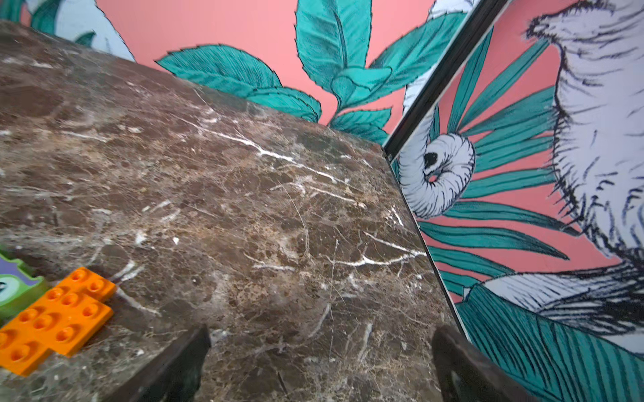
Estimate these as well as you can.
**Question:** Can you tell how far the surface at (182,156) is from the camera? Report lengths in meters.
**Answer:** 0.309

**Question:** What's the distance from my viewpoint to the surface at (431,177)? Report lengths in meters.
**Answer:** 0.486

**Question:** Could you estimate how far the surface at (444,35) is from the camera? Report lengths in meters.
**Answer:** 0.448

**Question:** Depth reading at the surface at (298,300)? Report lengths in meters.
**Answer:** 0.248

